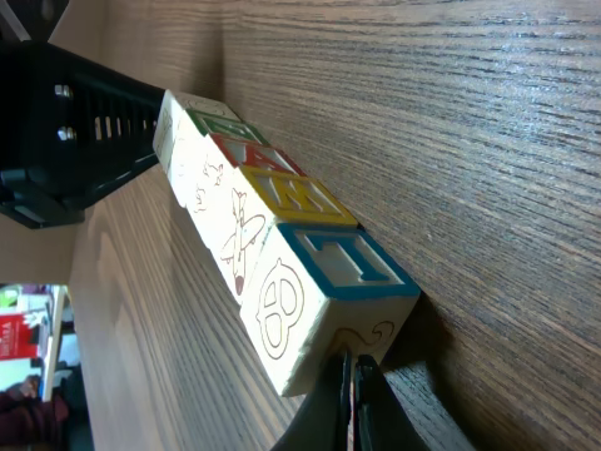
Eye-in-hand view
Q1. Which direction and how far sideways to align the fingertips with the animal-marked cube located at 332,295?
A1. 4 mm to the left

